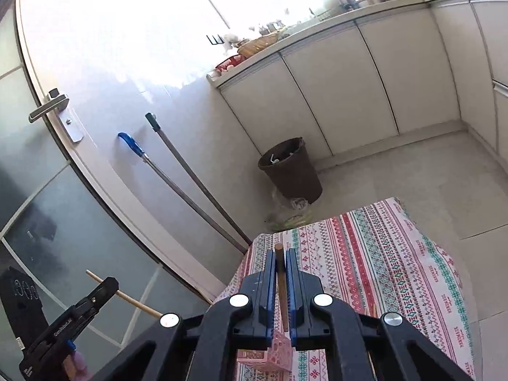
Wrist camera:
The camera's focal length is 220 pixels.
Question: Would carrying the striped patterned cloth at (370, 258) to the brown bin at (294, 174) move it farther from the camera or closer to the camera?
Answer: Farther.

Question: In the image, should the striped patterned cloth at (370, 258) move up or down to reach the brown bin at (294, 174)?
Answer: Up.

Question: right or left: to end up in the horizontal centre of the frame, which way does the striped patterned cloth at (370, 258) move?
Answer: Left.

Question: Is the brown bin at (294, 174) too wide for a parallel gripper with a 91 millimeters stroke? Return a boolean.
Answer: True

